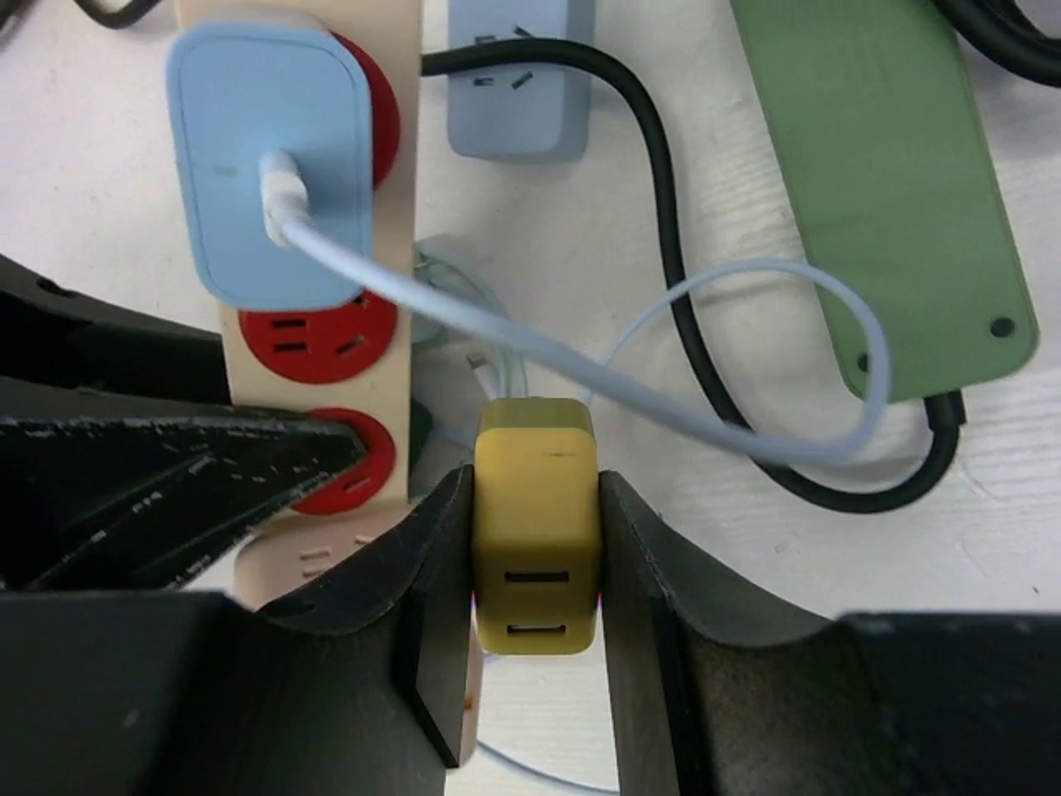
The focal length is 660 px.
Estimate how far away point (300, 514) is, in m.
0.182
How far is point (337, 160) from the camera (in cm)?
10.6
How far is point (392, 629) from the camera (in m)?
0.068
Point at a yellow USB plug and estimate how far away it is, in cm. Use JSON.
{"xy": [536, 526], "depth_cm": 12.3}
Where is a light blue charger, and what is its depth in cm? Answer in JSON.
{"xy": [256, 87], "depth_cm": 9.8}
